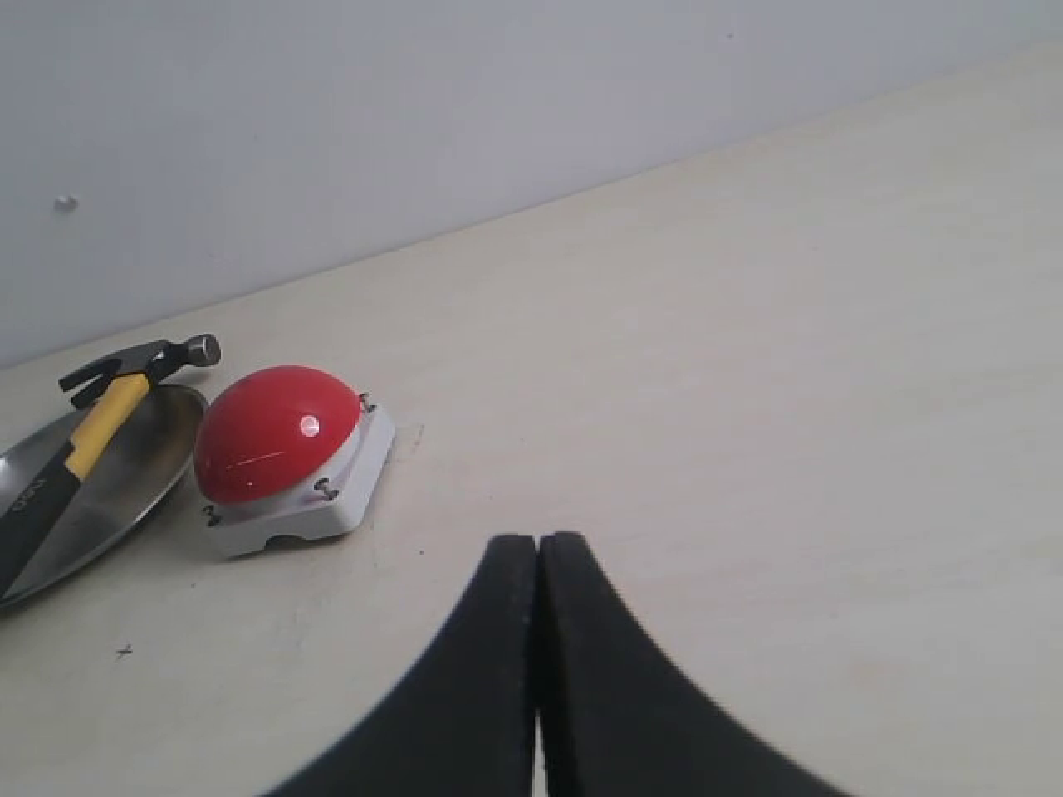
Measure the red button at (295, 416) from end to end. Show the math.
True span ≈ 9.0 cm
Endpoints: (194, 468), (351, 389)
Apparent span = √((351 − 194)² + (468 − 389)²) = 176 px
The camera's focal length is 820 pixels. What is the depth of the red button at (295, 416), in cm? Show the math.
Distance from the camera = focal length × true span ÷ apparent span = 820 × 9.0 ÷ 176 = 41.9 cm
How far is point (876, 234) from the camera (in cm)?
48.8
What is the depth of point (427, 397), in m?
0.511
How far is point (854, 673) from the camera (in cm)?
27.9
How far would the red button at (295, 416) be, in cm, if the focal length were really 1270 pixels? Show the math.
Distance from the camera = focal length × true span ÷ apparent span = 1270 × 9.0 ÷ 176 = 64.9 cm
